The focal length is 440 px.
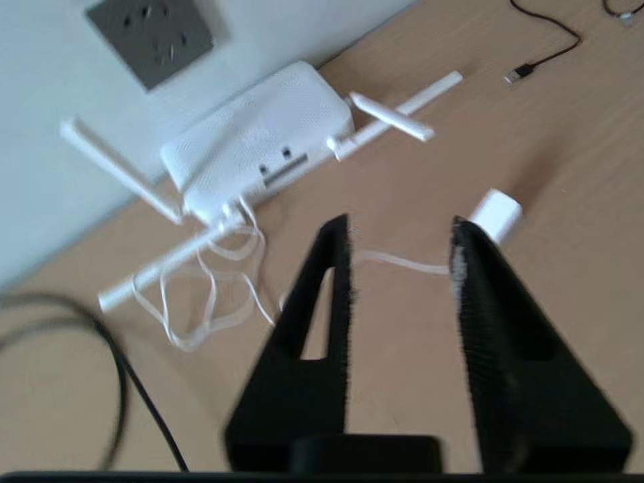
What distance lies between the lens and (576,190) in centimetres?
40.8

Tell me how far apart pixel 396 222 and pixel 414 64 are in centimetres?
22.9

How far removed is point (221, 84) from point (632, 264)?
47.0cm

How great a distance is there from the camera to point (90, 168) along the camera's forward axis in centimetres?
49.3

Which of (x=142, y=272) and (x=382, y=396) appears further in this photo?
(x=142, y=272)

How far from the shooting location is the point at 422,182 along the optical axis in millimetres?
458

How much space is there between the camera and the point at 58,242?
0.53 metres

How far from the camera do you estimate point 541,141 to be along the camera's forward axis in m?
0.44

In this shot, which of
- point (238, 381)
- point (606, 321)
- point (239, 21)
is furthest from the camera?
point (239, 21)

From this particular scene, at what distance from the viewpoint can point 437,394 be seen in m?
0.36

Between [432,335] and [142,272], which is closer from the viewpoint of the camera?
[432,335]

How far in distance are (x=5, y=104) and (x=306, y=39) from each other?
32.1cm

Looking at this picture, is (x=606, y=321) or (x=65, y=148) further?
(x=65, y=148)

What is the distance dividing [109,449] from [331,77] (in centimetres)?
48.3

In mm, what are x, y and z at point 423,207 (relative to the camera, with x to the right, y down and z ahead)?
(105, -35, 443)

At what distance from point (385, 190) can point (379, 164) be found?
1.42 inches

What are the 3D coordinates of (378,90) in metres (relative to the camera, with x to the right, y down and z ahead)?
(0.069, -0.187, 0.535)

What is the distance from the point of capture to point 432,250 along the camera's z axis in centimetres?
41.7

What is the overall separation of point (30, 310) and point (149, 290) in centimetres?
15.2

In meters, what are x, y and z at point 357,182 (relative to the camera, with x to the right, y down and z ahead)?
(0.039, -0.064, 0.478)

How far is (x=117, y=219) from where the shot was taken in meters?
0.54

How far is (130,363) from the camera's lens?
45.7cm

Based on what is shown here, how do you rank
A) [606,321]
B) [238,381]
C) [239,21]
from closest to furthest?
1. [606,321]
2. [238,381]
3. [239,21]
